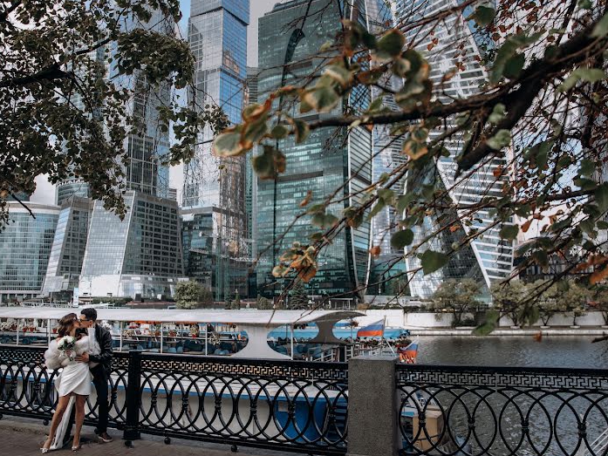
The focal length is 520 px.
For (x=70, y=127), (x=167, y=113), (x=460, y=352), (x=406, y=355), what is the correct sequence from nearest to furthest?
(x=167, y=113) → (x=70, y=127) → (x=406, y=355) → (x=460, y=352)

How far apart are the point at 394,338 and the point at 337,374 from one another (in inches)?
1159

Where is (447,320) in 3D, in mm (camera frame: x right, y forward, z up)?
(20048, 74075, -12978)

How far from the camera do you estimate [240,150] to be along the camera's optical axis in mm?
1811

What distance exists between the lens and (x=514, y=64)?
2126 millimetres

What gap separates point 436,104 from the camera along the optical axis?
2.46 m

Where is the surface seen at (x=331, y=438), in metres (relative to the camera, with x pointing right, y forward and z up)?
(0.82, 16.02, -6.42)

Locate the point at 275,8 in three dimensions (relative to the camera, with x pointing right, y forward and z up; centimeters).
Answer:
(-34, 614, 258)

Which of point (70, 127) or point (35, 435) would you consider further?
point (70, 127)

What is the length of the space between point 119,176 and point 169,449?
6532 millimetres

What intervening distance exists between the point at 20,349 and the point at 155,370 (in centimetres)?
275

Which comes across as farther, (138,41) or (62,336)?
(138,41)

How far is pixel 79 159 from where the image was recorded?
1084cm

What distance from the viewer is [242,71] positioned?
6.12 metres

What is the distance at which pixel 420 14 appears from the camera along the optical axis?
556cm

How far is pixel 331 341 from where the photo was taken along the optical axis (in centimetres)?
1878

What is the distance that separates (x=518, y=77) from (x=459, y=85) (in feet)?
221

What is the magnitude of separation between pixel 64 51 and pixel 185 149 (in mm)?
4516

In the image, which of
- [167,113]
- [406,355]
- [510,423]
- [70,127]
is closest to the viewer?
[167,113]

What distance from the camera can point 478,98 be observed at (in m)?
2.60

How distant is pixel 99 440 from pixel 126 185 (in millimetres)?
6452

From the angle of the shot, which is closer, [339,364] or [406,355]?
[339,364]

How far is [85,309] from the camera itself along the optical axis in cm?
729
